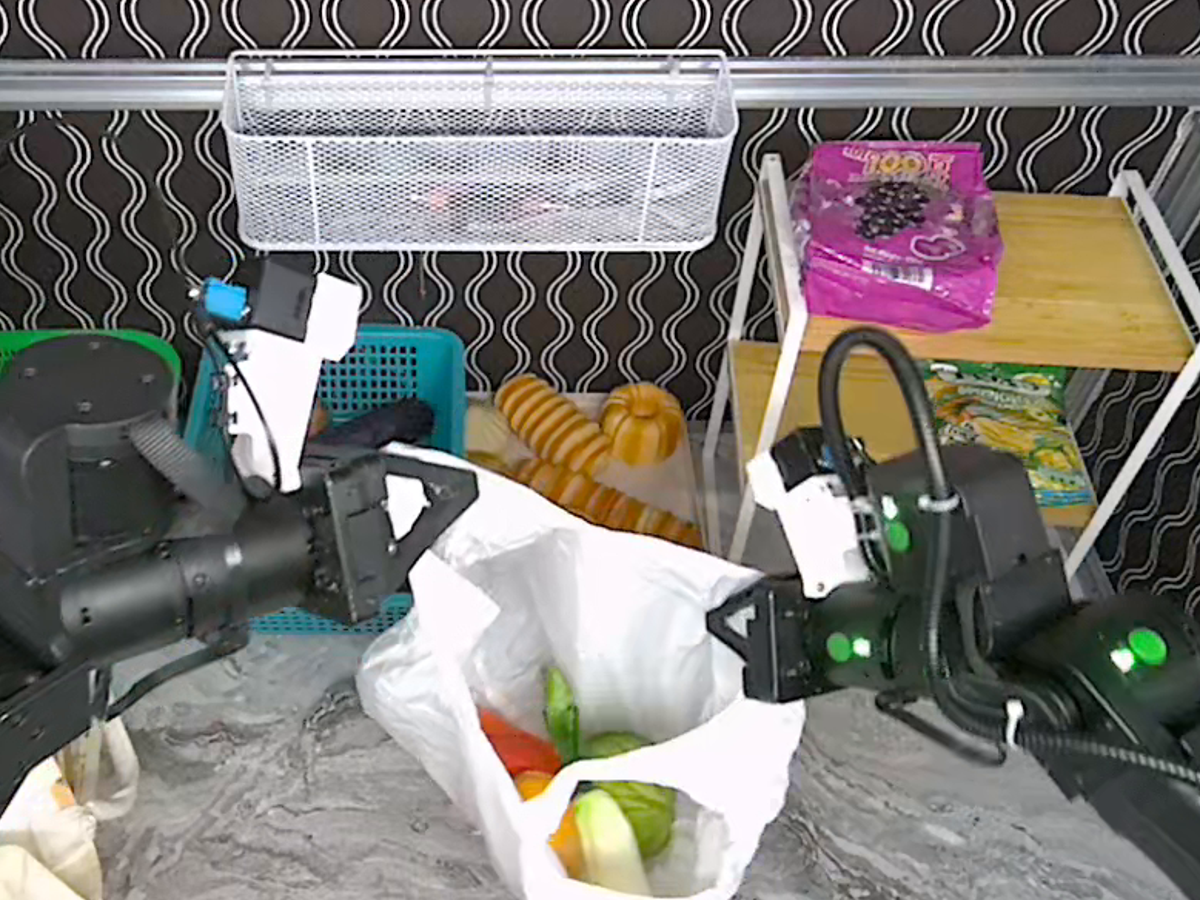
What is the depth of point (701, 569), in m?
0.660
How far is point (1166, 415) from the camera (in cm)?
84.8
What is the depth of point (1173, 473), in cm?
105.8
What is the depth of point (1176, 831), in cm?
45.8
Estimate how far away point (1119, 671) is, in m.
0.471
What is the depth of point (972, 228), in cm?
84.4
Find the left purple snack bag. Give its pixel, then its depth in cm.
(908, 238), 81.6 cm
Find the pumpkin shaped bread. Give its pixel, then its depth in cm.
(644, 423), 118.0 cm
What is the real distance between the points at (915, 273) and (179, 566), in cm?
59.0
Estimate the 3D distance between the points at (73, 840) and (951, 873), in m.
0.675
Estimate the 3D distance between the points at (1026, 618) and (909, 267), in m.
0.362
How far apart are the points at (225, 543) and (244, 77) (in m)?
0.619
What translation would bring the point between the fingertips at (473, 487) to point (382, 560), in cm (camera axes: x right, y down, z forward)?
-4.0, 3.3, -4.0
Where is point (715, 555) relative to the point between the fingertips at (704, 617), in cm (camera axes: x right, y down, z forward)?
-0.9, -3.9, -6.6
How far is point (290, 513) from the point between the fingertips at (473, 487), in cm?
10.8
